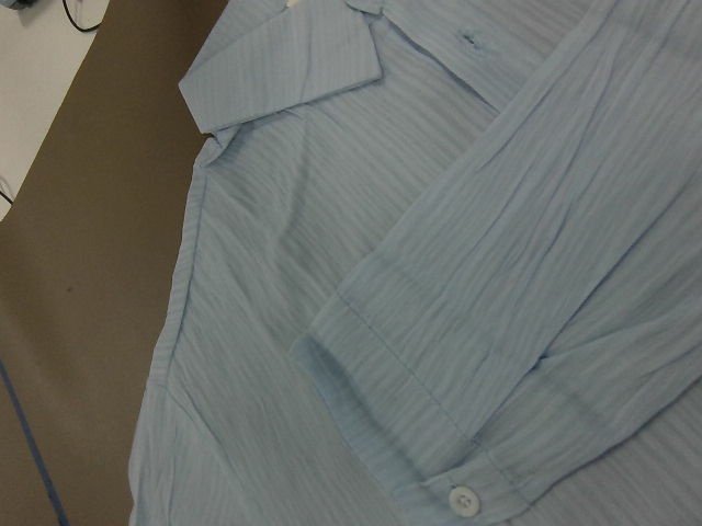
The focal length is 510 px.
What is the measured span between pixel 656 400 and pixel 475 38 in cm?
15.8

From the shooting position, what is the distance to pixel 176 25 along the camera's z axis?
0.32 meters

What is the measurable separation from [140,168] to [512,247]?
251 mm

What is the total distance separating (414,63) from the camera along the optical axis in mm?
233

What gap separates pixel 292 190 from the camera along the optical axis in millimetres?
267

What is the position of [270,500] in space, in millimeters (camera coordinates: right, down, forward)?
(-43, 125, 266)

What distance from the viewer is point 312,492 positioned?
0.25 metres

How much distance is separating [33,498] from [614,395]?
42.4 cm

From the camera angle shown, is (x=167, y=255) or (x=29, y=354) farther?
(x=29, y=354)

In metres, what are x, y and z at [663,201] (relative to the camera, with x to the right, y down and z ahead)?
(0.109, -0.021, 0.177)

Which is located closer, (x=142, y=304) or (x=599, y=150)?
(x=599, y=150)

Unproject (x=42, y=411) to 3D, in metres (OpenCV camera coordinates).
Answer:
(-0.239, 0.116, 0.389)

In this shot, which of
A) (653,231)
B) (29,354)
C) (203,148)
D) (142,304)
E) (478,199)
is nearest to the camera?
(653,231)

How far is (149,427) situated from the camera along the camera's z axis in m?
0.32

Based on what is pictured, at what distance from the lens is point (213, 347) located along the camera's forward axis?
11.58 inches

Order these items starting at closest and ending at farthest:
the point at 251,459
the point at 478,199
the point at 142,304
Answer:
the point at 478,199
the point at 251,459
the point at 142,304

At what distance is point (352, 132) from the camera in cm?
24.9

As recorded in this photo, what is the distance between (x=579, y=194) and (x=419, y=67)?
0.09 metres

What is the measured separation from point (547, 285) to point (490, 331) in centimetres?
2.9

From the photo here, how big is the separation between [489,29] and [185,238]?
0.20 meters

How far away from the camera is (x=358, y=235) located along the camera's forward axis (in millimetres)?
245

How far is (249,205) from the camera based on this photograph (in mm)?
283

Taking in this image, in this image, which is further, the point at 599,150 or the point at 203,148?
the point at 203,148
